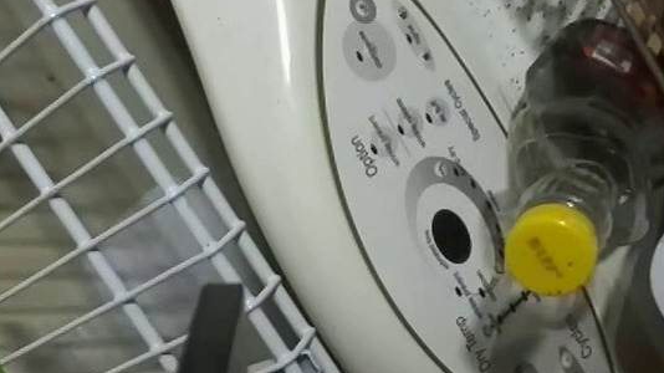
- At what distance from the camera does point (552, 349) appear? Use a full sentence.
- Point (552, 349) appears at a camera distance of 22.2 inches.
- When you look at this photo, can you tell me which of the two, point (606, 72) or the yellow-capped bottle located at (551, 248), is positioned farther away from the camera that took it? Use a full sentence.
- Comparing how far point (606, 72) and the yellow-capped bottle located at (551, 248) are from the camera, the farther is point (606, 72).
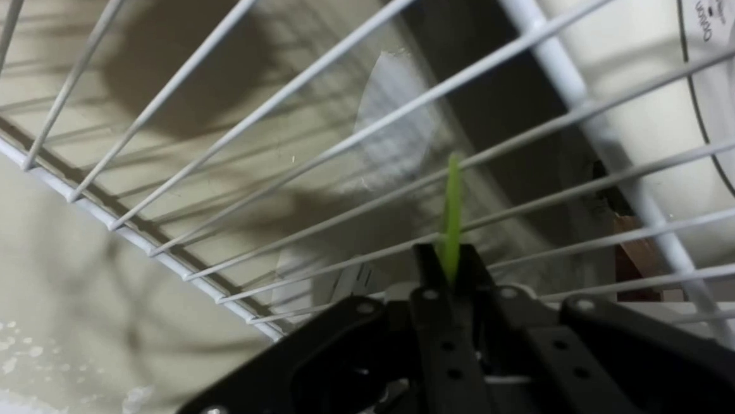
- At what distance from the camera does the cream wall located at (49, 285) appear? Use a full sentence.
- The cream wall located at (49, 285) appears at a camera distance of 10.1 inches.
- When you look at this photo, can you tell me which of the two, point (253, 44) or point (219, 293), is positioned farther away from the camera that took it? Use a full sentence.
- Comparing how far point (253, 44) and point (219, 293) are from the camera, the farther is point (253, 44).
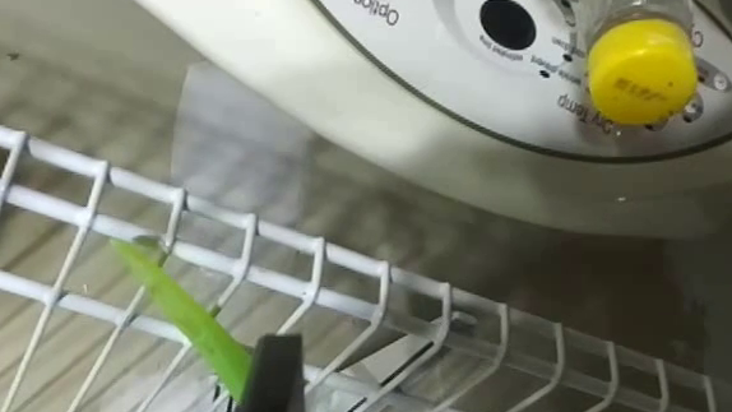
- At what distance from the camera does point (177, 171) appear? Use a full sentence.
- Point (177, 171) appears at a camera distance of 28.2 inches.
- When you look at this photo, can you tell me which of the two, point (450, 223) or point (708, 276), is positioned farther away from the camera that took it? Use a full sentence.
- Comparing how far point (450, 223) and point (708, 276) are from the camera, the farther is point (708, 276).
